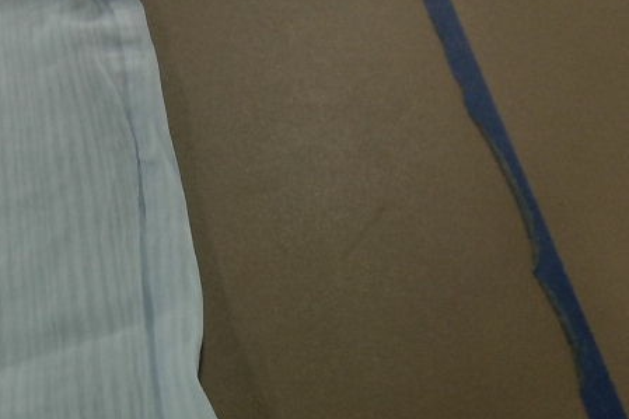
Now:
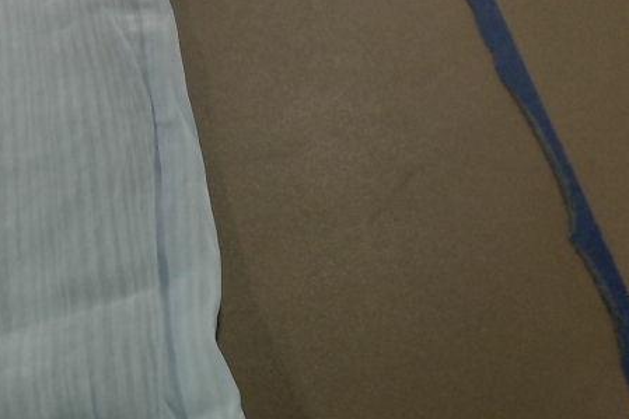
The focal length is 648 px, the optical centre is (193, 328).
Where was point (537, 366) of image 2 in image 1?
[500, 396]
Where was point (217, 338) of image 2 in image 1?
[200, 374]
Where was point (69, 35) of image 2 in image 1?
[55, 72]
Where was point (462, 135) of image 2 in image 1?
[432, 169]
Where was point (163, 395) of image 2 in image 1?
out of view
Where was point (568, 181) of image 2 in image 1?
[532, 214]
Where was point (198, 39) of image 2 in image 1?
[179, 75]
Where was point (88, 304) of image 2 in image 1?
[78, 341]
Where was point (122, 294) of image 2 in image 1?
[110, 331]
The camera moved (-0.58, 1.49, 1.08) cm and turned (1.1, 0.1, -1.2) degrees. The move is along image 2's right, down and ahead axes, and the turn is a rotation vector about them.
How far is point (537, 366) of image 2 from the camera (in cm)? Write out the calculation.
Same point in image 1: (500, 396)
Lens distortion: small
Without the rotation = (500, 396) rotated by (-1.1, -0.1, 1.2) degrees = (498, 415)
Parallax in y = 415 - 366 = 49 px
Pixels from centre = 415 - 328 = 87 px
Depth = (focal length · move down - pixels from centre · move ahead) / parallax = (648 · 1.49 - 87 · 1.08) / 49 = (965.52 - 93.96) / 49 = 871.56 / 49 = 17.8 cm
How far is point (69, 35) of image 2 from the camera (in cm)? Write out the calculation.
Same point in image 1: (55, 72)
Lens distortion: small
Without the rotation = (55, 72) rotated by (-1.1, -0.1, 1.2) degrees = (60, 83)
Parallax in y = 83 - 35 = 48 px
Pixels from centre = 83 - 328 = -245 px
Depth = (focal length · move down - pixels from centre · move ahead) / parallax = (648 · 1.49 - (-245) · 1.08) / 48 = (965.52 - (-264.6)) / 48 = 1230.12 / 48 = 25.6 cm
